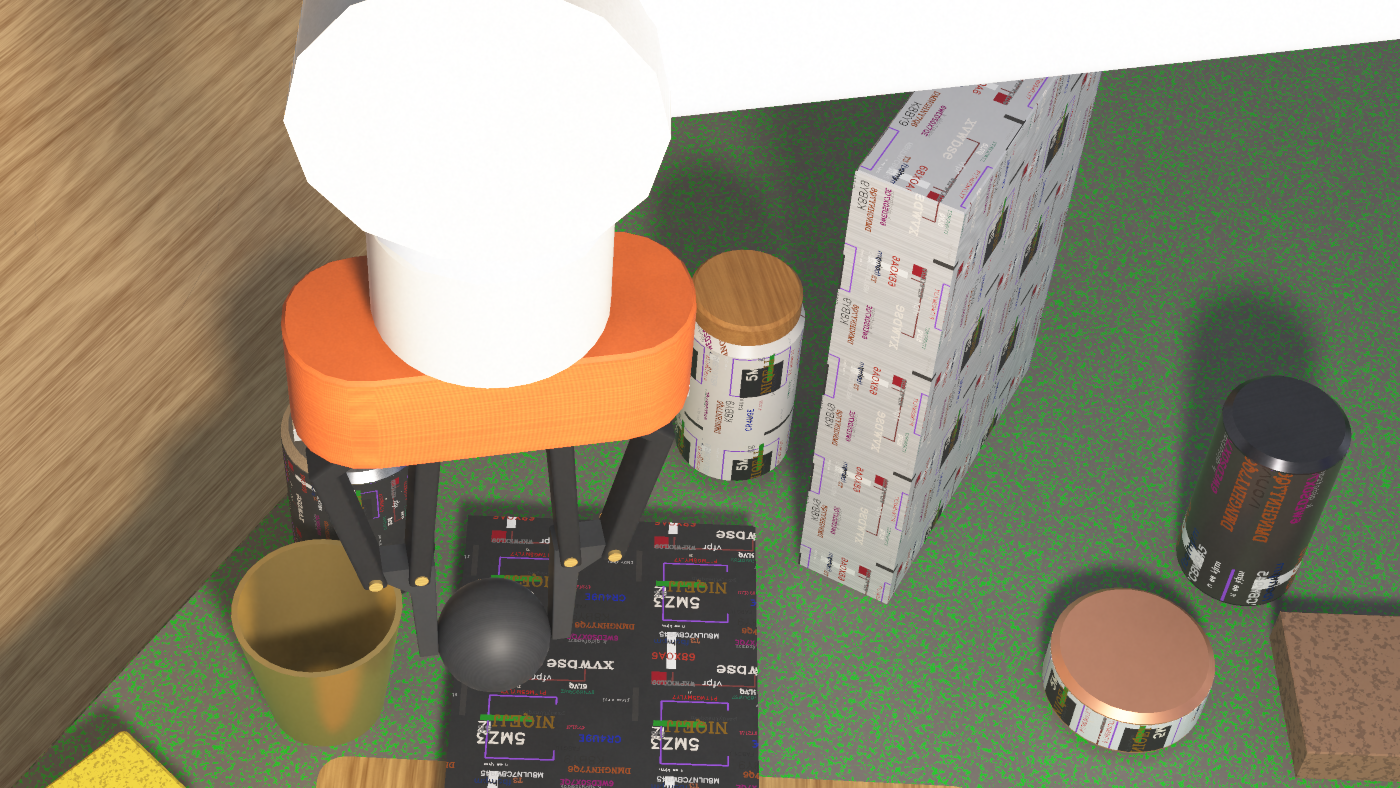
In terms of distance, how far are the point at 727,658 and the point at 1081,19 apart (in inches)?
26.77

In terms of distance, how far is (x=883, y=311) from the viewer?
109.5 centimetres

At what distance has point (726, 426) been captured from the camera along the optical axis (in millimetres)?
1257

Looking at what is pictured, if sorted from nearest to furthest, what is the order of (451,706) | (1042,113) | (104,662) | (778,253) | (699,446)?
1. (1042,113)
2. (451,706)
3. (699,446)
4. (778,253)
5. (104,662)

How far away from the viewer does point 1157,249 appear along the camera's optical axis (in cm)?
143.8

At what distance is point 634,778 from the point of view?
1145 mm

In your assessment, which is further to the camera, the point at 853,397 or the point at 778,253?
the point at 778,253

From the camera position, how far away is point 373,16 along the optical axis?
1.756 feet

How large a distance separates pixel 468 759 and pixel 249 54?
1.497 feet

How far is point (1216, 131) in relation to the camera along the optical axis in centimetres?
151.3

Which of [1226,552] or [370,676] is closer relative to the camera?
[370,676]

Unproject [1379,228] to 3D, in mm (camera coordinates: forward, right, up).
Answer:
(1462, 427, 104)

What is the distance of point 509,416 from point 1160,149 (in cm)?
90.3

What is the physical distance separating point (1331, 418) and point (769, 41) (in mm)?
707

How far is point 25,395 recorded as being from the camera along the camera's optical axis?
1302 mm

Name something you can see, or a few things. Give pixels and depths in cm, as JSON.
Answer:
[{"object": "cup", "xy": [317, 632], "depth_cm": 119.4}, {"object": "jar", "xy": [742, 365], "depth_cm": 121.9}]

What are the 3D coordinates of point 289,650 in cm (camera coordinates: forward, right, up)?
(119.1, -21.0, -13.1)

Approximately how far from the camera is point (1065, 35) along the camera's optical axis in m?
0.562
